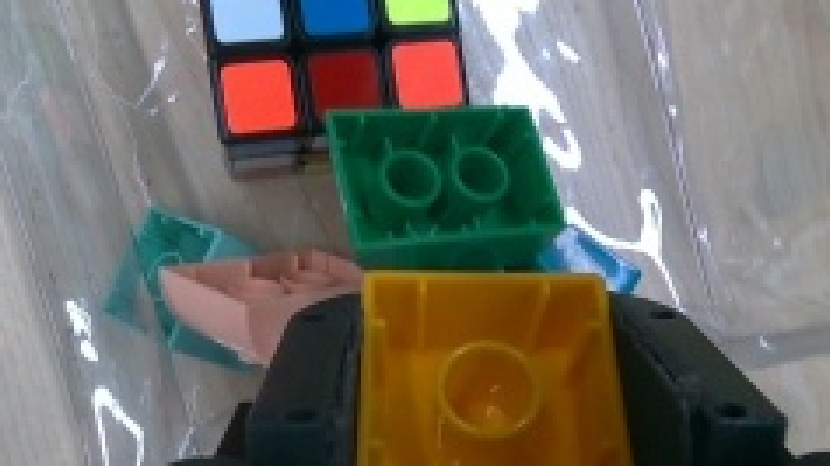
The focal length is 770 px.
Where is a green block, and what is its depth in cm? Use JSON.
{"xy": [443, 187], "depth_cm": 16.2}
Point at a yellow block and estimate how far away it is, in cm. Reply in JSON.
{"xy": [492, 408], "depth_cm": 9.6}
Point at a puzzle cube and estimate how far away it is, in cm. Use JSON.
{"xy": [316, 1], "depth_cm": 16.2}
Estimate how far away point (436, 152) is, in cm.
16.6
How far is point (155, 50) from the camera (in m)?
0.210
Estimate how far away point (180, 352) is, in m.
0.212
